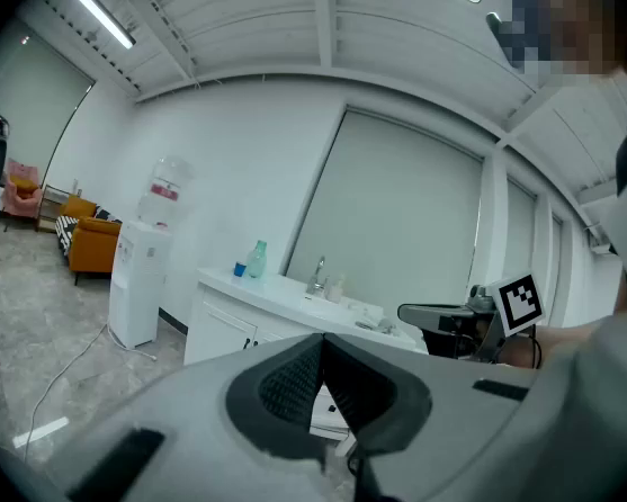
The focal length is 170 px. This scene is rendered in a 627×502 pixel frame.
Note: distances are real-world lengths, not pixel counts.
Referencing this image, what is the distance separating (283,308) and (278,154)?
1205 millimetres

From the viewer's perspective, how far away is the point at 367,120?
1.413 m

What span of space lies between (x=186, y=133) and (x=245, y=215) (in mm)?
1447

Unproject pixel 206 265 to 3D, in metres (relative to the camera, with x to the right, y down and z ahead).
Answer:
(-0.865, 0.114, 1.258)

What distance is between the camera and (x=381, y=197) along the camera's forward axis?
4.303 feet

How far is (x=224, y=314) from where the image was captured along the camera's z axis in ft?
2.270

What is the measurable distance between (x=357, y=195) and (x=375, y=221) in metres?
0.260

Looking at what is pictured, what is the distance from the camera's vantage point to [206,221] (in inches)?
50.95

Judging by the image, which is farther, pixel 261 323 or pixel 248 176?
pixel 248 176

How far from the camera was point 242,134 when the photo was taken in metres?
1.349

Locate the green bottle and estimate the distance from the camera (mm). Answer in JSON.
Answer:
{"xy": [257, 260], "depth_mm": 1050}

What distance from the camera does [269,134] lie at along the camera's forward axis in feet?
4.297

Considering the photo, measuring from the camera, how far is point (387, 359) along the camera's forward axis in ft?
0.225

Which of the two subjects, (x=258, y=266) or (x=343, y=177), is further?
(x=343, y=177)

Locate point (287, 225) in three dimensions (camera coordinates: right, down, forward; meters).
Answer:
(-0.185, -0.181, 1.201)

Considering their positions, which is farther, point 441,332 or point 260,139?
point 260,139

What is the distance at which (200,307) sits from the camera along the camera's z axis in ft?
2.322

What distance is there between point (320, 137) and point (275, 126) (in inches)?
17.46
